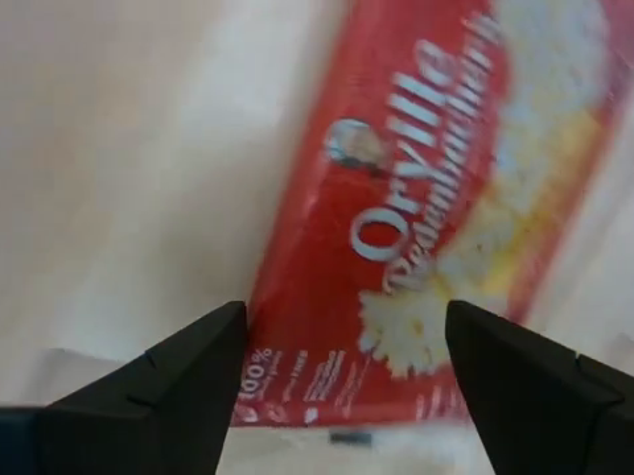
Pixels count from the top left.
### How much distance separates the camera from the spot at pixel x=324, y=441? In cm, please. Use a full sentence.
By my estimate, the spot at pixel x=324, y=441 is 15.1 cm from the camera.

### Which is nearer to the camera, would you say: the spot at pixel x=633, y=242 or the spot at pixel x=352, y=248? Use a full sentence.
Of the two, the spot at pixel x=633, y=242 and the spot at pixel x=352, y=248, the one nearest the camera is the spot at pixel x=352, y=248.

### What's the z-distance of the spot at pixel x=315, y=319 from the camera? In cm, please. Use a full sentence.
From the lens, the spot at pixel x=315, y=319 is about 11.6 cm away.

